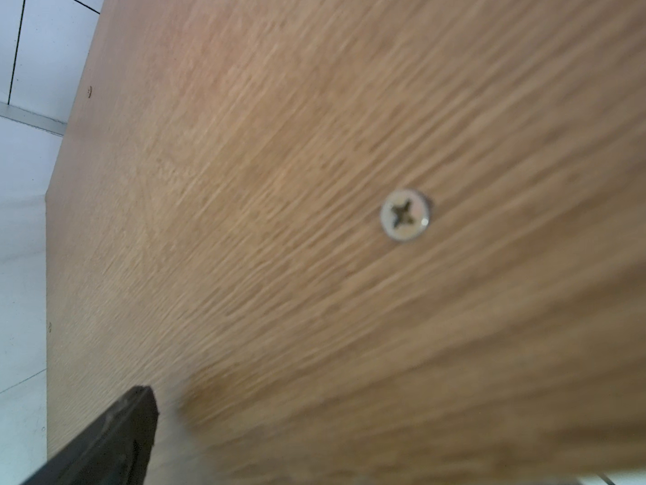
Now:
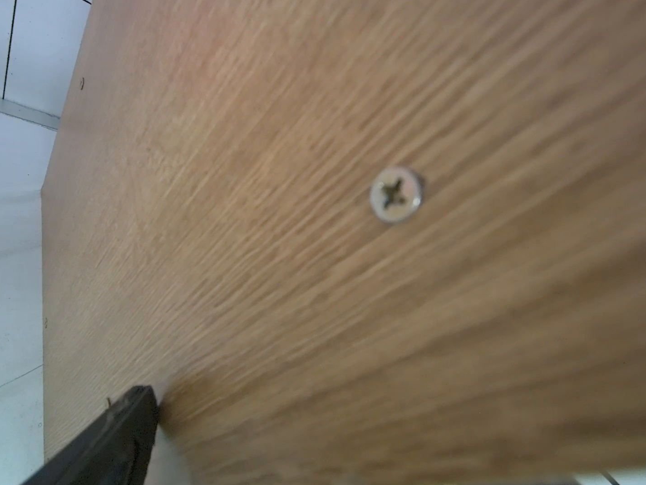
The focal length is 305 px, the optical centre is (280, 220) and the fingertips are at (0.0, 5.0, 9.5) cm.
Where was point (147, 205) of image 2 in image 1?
[157, 214]
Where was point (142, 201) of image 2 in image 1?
[152, 210]
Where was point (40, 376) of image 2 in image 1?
[44, 380]
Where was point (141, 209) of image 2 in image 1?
[151, 218]
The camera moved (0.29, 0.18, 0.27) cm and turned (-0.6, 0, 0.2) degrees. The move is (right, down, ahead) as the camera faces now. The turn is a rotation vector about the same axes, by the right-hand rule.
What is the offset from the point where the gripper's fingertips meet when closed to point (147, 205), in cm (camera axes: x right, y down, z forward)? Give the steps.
Same point in image 1: (157, 214)
Lens distortion: small
With the camera's turn undone = (157, 214) rotated by (0.6, 0, -0.2) degrees = (157, 211)
Shift in x = 157 − 147 = 10 px
Pixels from centre = 157 − 280 = -123 px
Depth = (focal length × move right − pixels from centre × move ahead) / shift = (305 × 0.29 − (-123) × 0.27) / 10 = (88.45 − (-33.21)) / 10 = 121.66 / 10 = 12.2 cm
Right of the camera = (x − centre x) × depth / focal length = (147 − 280) × 12.2 / 305 = -5.3 cm
Down from the camera = (y − centre y) × depth / focal length = (205 − 220) × 12.2 / 305 = -0.6 cm
From the fingertips = (right, down, depth) − fingertips = (-5.3, -0.6, 12.2) − (0.0, 5.0, 9.5) = (-5.3, -5.6, 2.7) cm
Is that point where the fingertips would close? no
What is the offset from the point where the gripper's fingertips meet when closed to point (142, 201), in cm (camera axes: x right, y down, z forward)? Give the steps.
Same point in image 1: (152, 210)
Lens distortion: small
With the camera's turn undone = (152, 210) rotated by (0.6, 0, -0.2) degrees = (152, 207)
Shift in x = 152 − 142 = 10 px
Pixels from centre = 152 − 280 = -128 px
Depth = (focal length × move right − pixels from centre × move ahead) / shift = (305 × 0.29 − (-128) × 0.27) / 10 = (88.45 − (-34.56)) / 10 = 123.01 / 10 = 12.3 cm
Right of the camera = (x − centre x) × depth / focal length = (142 − 280) × 12.3 / 305 = -5.6 cm
Down from the camera = (y − centre y) × depth / focal length = (201 − 220) × 12.3 / 305 = -0.8 cm
From the fingertips = (right, down, depth) − fingertips = (-5.6, -0.8, 12.3) − (0.0, 5.0, 9.5) = (-5.6, -5.8, 2.8) cm
Is that point where the fingertips would close? no
